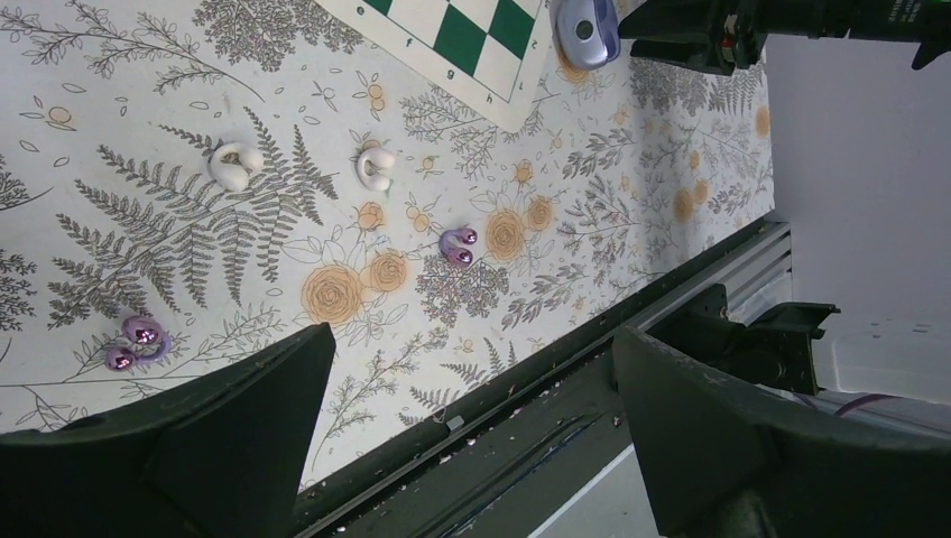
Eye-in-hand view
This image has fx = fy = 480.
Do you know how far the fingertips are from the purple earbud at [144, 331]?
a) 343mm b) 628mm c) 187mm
c

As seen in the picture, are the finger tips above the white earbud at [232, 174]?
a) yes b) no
b

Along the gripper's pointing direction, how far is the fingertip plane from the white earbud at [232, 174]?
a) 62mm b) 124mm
b

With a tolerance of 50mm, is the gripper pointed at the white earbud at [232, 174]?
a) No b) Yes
a

